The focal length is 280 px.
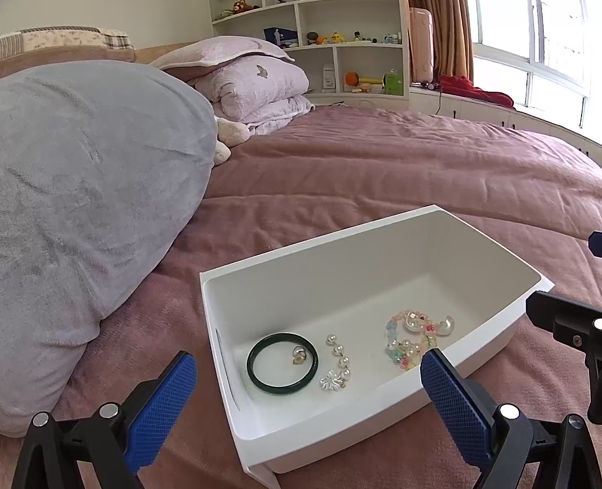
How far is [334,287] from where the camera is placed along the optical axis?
0.299 metres

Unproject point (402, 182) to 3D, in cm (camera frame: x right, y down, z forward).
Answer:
(19.5, -12.4, 50.7)

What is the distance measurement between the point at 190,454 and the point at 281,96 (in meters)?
1.152

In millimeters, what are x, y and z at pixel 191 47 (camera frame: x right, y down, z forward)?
(-364, -675, 714)

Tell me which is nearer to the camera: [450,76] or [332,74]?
[332,74]

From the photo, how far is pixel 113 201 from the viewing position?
0.255 m

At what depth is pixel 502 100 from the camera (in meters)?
1.269

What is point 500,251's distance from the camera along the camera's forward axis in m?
0.234

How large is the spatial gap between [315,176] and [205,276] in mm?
379

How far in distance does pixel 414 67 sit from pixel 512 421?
199.5cm

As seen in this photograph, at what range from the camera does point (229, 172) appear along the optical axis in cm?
64.9

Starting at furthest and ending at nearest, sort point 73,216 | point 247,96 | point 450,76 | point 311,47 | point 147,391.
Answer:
point 450,76 → point 311,47 → point 247,96 → point 73,216 → point 147,391

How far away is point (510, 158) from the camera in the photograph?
1.801ft

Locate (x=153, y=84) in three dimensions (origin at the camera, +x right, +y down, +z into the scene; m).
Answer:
(-0.211, -0.238, 0.315)

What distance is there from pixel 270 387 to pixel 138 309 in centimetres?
22.6

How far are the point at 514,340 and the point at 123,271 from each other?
475 mm

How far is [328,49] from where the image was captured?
1228mm

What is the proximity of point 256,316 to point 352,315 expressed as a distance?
111mm

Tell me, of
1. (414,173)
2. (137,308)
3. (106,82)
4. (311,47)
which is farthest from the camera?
(311,47)

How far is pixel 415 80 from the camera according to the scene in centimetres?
150.8

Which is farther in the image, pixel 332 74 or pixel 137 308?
pixel 332 74

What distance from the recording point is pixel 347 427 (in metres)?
0.118

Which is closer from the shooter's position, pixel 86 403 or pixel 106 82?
pixel 86 403
